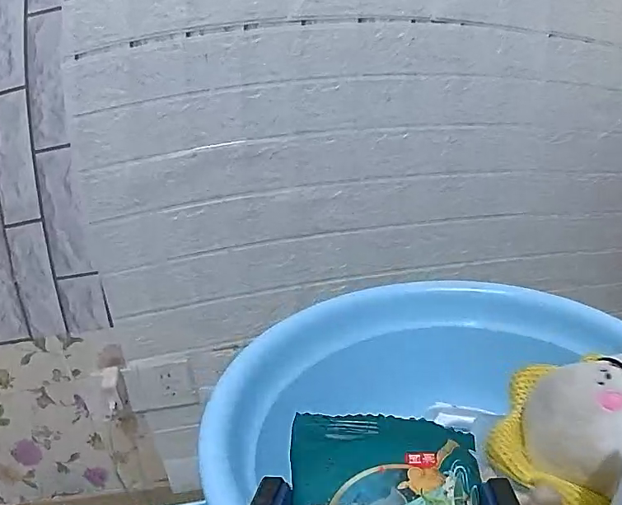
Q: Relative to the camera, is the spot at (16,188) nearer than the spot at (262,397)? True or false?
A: False.
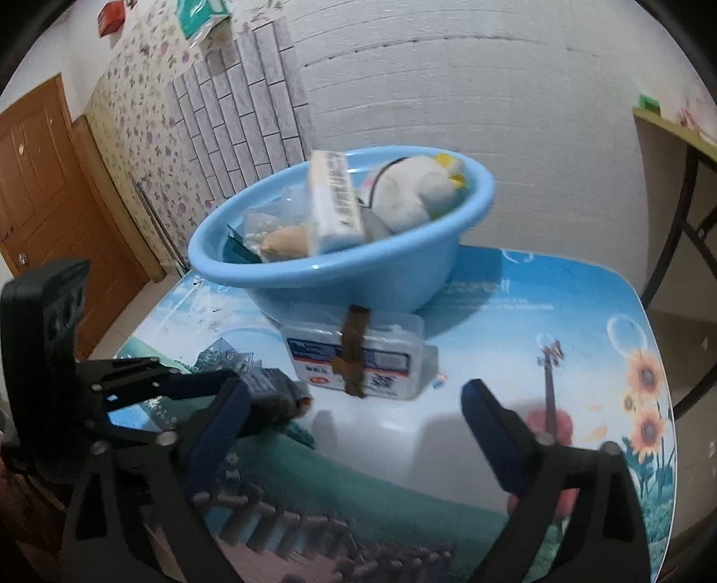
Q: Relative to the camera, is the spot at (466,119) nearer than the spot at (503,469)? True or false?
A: False.
